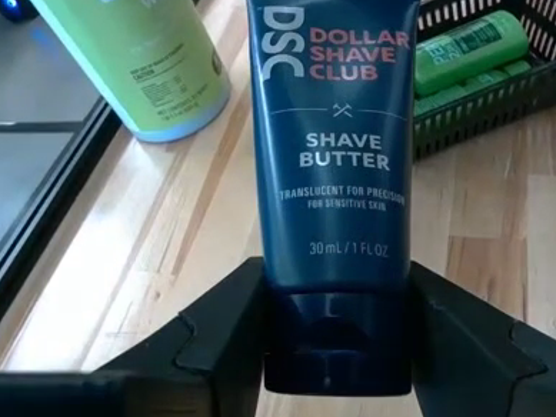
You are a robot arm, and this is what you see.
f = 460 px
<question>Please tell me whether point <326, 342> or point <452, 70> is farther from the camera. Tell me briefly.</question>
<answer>My answer is point <452, 70>.</answer>
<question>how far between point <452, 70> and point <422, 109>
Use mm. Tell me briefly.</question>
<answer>The distance is about 32 millimeters.</answer>
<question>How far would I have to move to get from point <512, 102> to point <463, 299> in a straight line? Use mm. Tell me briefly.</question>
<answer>My estimate is 256 millimeters.</answer>
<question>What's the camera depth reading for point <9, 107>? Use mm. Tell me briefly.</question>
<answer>That's 2638 millimeters.</answer>
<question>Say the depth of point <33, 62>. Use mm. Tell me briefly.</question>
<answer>I'd estimate 2901 millimeters.</answer>
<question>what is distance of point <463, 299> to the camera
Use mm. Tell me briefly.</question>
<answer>Around 81 millimeters.</answer>
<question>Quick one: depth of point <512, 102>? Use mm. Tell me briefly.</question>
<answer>It's about 293 millimeters away.</answer>
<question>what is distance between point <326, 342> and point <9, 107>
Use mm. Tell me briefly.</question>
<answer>Straight line: 3031 millimeters.</answer>
